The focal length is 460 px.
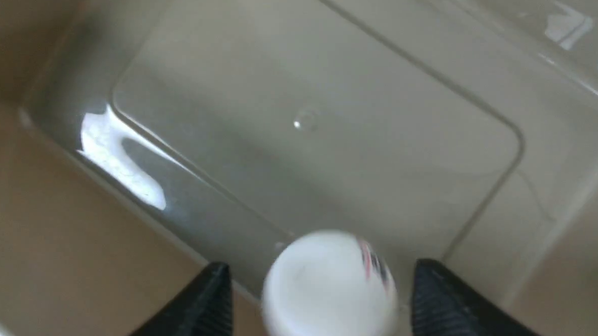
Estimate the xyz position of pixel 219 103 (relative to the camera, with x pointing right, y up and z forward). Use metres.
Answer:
(-0.038, 0.031, 0.218)

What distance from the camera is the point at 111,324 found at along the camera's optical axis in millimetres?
152

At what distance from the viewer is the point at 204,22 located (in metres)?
0.220

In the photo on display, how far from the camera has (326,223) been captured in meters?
0.208

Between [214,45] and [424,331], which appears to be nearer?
[424,331]

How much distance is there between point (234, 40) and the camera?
0.219 metres

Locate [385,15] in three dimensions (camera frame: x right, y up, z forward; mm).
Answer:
(40, 70, 211)

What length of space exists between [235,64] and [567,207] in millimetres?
161

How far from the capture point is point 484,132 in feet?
0.665

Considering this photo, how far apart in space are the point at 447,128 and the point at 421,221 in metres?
0.043

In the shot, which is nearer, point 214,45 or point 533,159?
point 533,159

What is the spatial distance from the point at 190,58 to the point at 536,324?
0.198m

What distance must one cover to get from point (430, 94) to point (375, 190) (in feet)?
0.164

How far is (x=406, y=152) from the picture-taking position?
0.206 meters

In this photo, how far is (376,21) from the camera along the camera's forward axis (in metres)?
0.211

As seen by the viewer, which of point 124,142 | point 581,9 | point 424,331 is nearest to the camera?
point 424,331

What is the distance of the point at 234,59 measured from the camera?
0.716 feet

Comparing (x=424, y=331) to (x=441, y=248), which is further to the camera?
(x=441, y=248)

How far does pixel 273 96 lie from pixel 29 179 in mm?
109

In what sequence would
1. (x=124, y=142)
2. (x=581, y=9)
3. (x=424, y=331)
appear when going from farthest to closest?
(x=124, y=142), (x=581, y=9), (x=424, y=331)

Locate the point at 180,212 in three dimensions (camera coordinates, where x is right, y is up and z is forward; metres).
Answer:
(-0.056, -0.021, 0.215)

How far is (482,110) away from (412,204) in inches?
2.06

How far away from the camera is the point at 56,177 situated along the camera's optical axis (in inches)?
8.05
